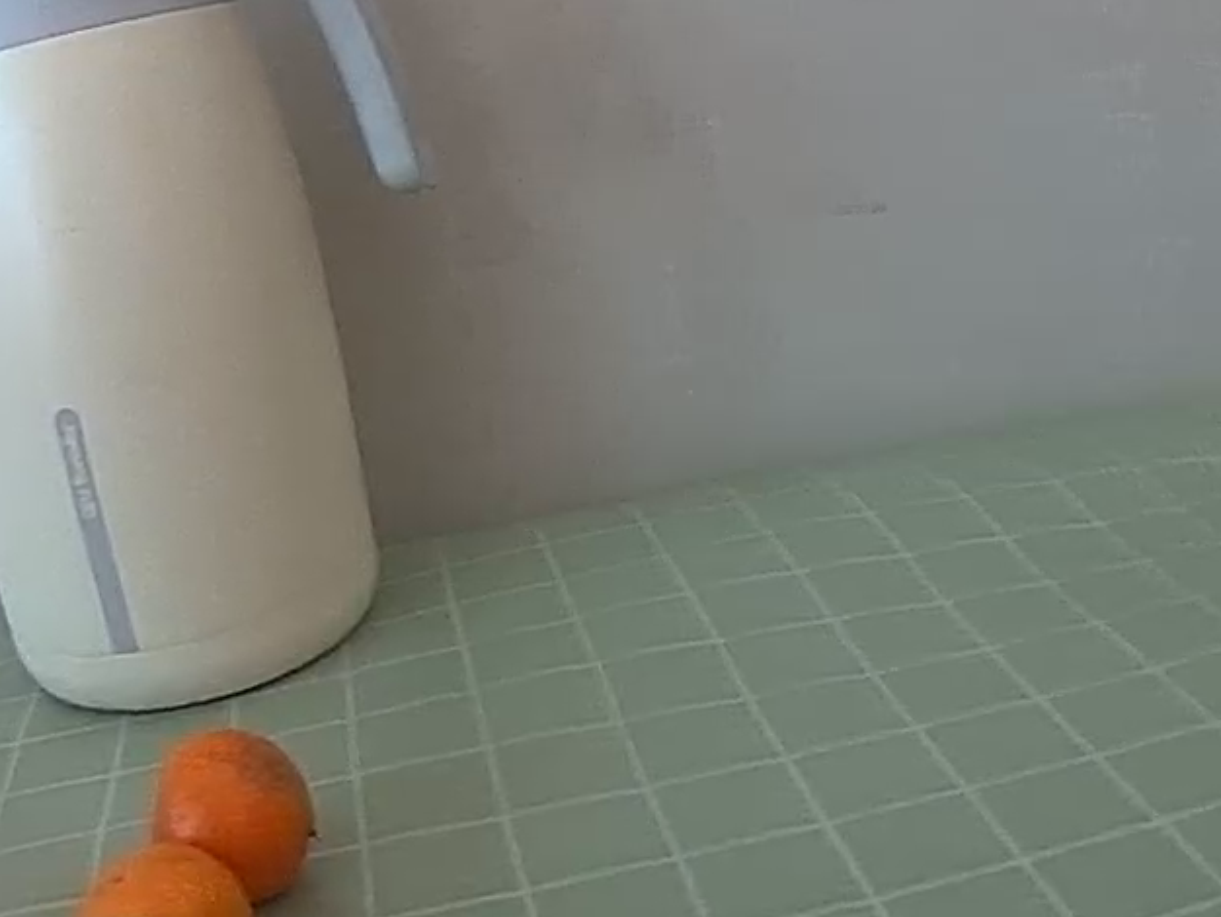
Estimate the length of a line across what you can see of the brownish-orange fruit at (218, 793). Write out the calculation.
Real span ≈ 4.0 cm
Edges: (163, 759), (307, 849)
Apparent span = √((307 − 163)² + (849 − 759)²) = 170 px
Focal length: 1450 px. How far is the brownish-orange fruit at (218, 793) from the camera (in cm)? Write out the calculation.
Distance from the camera = focal length × real span ÷ apparent span = 1450 × 4.0 ÷ 170 = 34.1 cm
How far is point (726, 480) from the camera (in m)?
0.55
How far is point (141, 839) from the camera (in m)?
0.37
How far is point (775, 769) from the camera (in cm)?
37.3
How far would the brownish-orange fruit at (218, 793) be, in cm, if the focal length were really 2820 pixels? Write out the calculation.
Distance from the camera = focal length × real span ÷ apparent span = 2820 × 4.0 ÷ 170 = 66.4 cm
